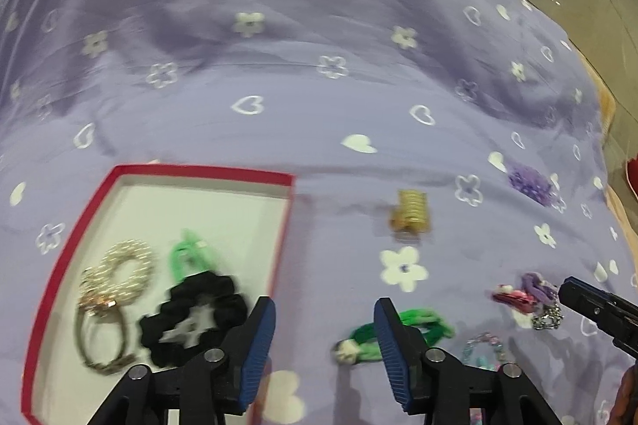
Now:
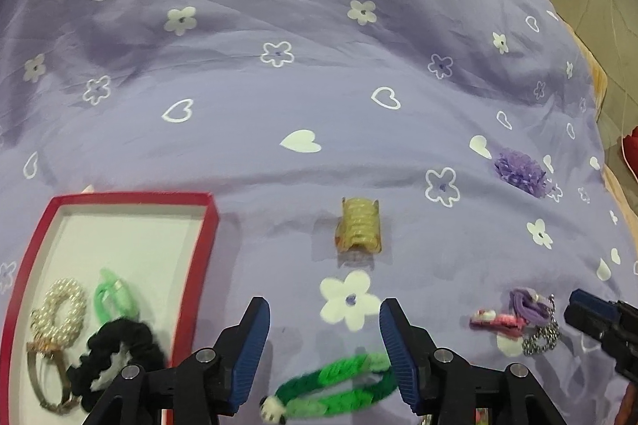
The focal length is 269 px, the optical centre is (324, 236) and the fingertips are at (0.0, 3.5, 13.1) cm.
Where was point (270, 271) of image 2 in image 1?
[339, 242]
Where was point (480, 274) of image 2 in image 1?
[499, 260]
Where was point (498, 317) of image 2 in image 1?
[514, 291]
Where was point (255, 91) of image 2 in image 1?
[315, 97]
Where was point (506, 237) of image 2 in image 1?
[519, 234]
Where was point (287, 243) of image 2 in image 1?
[352, 221]
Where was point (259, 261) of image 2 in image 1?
[330, 234]
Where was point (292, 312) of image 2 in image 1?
[358, 275]
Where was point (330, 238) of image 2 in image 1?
[386, 220]
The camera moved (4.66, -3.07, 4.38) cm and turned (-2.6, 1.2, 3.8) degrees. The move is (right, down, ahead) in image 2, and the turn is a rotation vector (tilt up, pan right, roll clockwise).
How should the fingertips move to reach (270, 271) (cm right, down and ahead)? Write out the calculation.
Same point in image 1: (339, 242)
Lens distortion: small
Without the rotation = (339, 242) rotated by (2.6, -1.2, -3.8) degrees = (333, 229)
Shift in x = 333 − 270 = 63 px
Pixels from centre = 333 − 324 = 9 px
Depth = (focal length × move right − pixels from centre × move ahead) ÷ shift = (269 × 4.66 − 9 × 4.38) ÷ 63 = (1253.54 − 39.42) ÷ 63 = 1214.12 ÷ 63 = 19.3 cm
Right of the camera = (x − centre x) × depth ÷ focal length = (270 − 324) × 19.3 ÷ 269 = -3.9 cm
Down from the camera = (y − centre y) × depth ÷ focal length = (271 − 236) × 19.3 ÷ 269 = 2.5 cm
Offset = (right, down, depth) − fingertips = (-3.9, 2.5, 19.3) − (0.0, 3.5, 13.1) = (-3.9, -1.0, 6.2) cm
Between the fingers? no
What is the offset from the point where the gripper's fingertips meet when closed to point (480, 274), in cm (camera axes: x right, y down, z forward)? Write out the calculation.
Same point in image 1: (499, 260)
Lens distortion: too large to triangulate
Depth ≈ 20.1 cm
Right of the camera ≈ 13.4 cm
Down from the camera ≈ 3.3 cm
Offset = (right, down, depth) − fingertips = (13.4, 3.3, 20.1) − (0.0, 3.5, 13.1) = (13.4, -0.2, 7.0) cm
Between the fingers? no
